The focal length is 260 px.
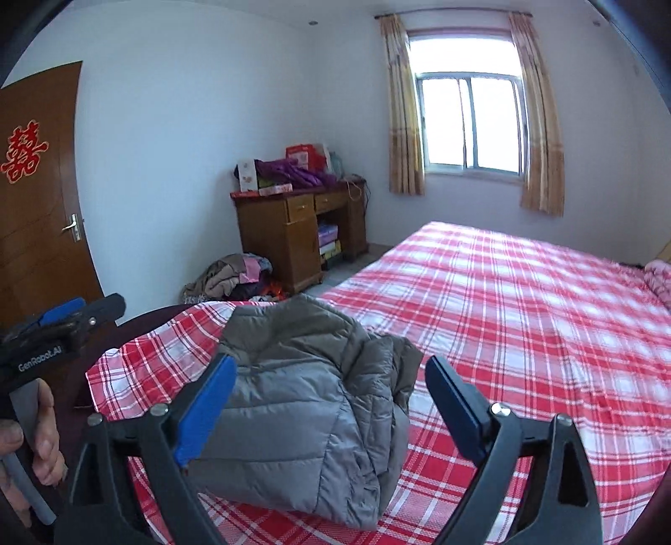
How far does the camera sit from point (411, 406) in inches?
13.72

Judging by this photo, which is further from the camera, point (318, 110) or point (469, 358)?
point (318, 110)

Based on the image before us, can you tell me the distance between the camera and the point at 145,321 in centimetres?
60.8

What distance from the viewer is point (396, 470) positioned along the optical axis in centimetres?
22.4

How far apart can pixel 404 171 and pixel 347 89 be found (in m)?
1.12

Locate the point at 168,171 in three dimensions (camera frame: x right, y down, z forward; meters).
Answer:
(-1.109, -0.796, 1.406)

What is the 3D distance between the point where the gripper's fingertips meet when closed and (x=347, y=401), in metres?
0.16

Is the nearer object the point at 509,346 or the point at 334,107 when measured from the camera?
the point at 509,346

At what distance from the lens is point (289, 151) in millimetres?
2222

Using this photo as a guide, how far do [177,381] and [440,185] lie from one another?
235.7cm

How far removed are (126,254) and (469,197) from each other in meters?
2.71

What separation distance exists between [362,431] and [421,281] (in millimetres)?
586

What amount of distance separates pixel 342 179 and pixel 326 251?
0.70m

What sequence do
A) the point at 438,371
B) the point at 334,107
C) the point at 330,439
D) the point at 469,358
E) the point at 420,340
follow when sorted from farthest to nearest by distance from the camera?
the point at 334,107 > the point at 420,340 > the point at 469,358 > the point at 330,439 > the point at 438,371

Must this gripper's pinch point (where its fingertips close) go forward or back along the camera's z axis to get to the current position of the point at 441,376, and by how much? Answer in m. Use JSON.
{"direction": "back", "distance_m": 0.026}

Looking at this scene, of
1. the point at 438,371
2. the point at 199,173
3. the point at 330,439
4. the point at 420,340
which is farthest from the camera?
the point at 199,173

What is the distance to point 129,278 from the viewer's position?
4.416ft

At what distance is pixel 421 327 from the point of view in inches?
21.17

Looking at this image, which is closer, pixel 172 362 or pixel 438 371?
pixel 438 371

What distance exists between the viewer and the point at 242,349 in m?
0.35

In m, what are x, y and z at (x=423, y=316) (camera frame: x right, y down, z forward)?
(0.224, 0.071, 0.576)

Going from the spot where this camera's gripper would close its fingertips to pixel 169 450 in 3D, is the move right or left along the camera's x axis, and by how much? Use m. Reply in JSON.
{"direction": "left", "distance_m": 0.051}

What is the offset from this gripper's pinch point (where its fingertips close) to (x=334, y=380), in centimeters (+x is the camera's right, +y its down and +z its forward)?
(0.6, 7.0, 15.0)

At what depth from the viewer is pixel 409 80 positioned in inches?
65.79

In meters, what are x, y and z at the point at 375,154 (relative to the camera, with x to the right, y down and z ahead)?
(0.468, -1.299, 2.270)

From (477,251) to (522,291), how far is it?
375 millimetres

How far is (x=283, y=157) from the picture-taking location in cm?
221.8
